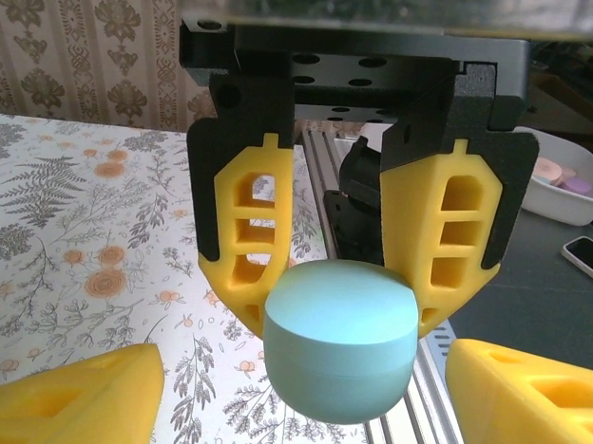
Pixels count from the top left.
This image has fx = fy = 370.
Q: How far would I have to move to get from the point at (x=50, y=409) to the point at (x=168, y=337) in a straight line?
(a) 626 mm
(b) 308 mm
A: b
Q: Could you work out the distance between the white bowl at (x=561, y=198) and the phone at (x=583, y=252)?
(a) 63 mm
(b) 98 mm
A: b
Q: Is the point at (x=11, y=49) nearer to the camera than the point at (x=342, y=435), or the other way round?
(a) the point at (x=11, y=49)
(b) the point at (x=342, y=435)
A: b
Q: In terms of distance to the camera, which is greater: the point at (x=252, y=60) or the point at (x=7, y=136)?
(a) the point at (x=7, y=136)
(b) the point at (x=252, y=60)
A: a
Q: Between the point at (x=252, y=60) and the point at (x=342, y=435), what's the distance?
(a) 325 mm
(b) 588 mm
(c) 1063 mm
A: a
